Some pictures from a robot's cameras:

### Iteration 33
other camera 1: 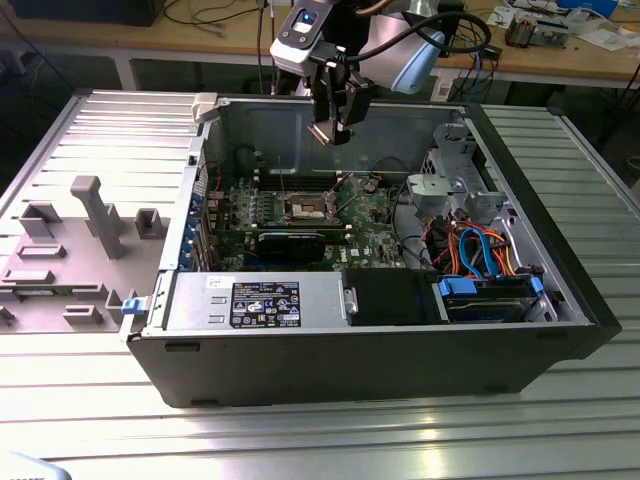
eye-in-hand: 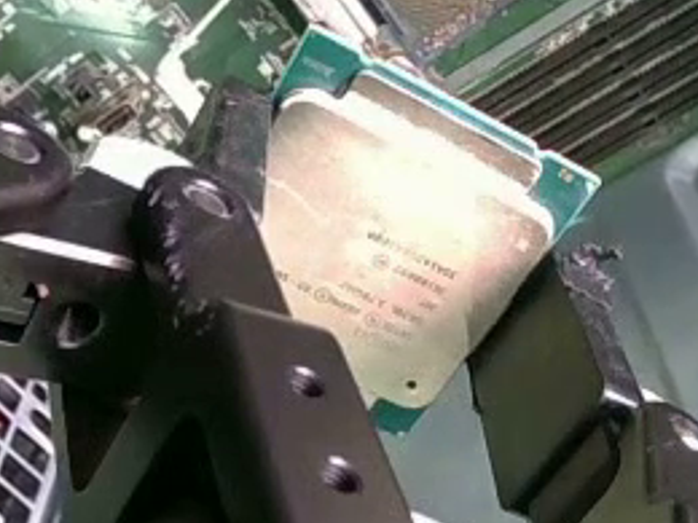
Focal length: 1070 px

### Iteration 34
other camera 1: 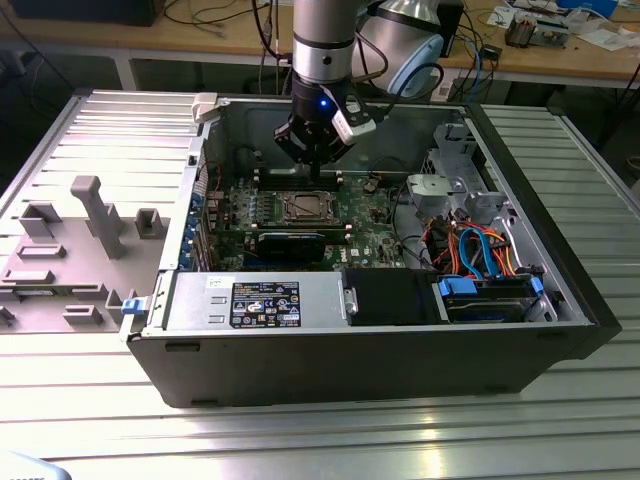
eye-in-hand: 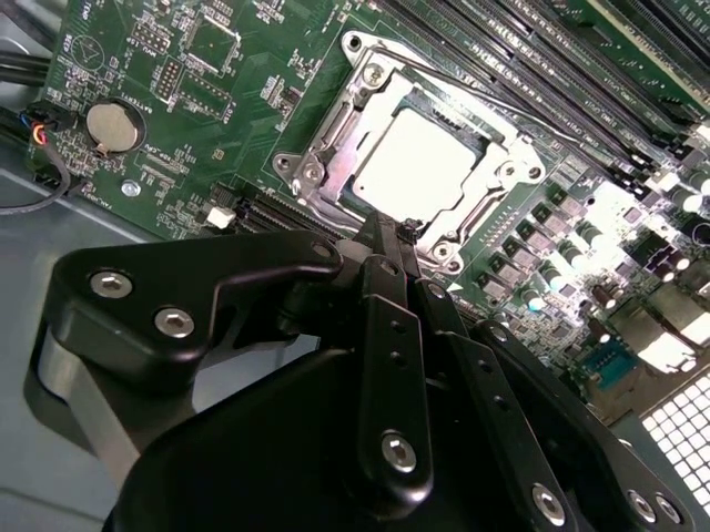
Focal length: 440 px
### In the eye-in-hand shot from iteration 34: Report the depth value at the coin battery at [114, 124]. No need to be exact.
176 millimeters

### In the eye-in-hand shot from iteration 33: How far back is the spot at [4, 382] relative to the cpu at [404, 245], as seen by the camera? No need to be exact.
213 millimeters

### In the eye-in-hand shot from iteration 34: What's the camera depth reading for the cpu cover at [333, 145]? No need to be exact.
180 millimeters

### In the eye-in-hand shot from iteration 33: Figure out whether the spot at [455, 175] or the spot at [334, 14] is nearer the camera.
the spot at [455, 175]

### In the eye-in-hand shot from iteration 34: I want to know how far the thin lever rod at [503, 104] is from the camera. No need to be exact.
177 millimeters

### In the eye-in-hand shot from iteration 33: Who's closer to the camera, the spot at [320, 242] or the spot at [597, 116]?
the spot at [320, 242]

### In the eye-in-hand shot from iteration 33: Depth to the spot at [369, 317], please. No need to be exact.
151 millimeters

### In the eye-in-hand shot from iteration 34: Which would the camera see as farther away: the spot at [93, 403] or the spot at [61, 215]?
the spot at [61, 215]

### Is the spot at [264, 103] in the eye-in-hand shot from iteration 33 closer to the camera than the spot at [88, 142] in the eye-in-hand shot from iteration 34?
yep

